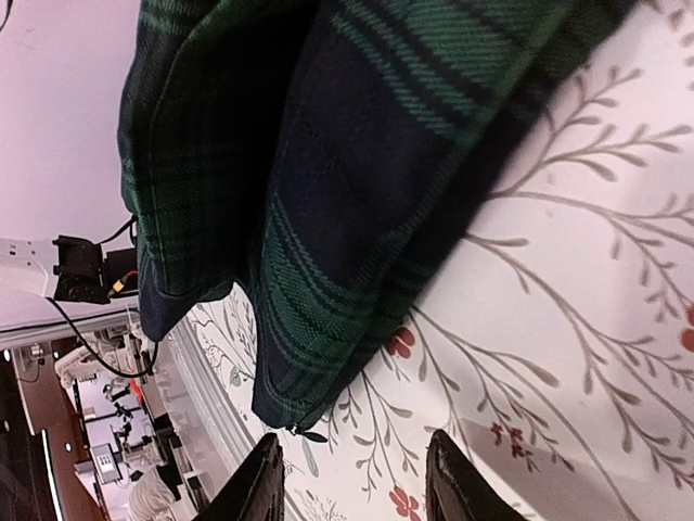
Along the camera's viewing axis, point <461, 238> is 89 mm out.
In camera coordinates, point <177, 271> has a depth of 123 mm.
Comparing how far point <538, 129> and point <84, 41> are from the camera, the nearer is point <538, 129>.
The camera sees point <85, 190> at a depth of 555 mm.
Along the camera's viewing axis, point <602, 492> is 63 mm out.
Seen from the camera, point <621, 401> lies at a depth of 60 mm.
